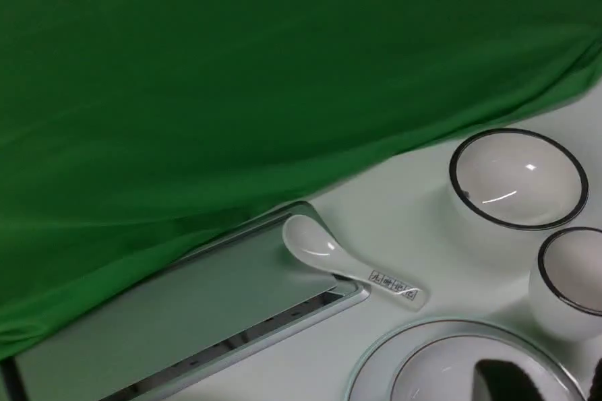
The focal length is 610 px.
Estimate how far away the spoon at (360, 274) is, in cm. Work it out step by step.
Physical size ≈ 12.7 cm
Edge pixels: (284, 226), (417, 310)
Size in the image = sqrt((417 - 284)^2 + (310 - 226)^2) = 157 px
Distance from the camera = focal length * physical size / size in the image = 610 * 12.7 / 157 = 49.3 cm
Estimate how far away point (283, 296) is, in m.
0.491
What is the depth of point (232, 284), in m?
0.495
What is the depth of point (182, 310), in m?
0.482
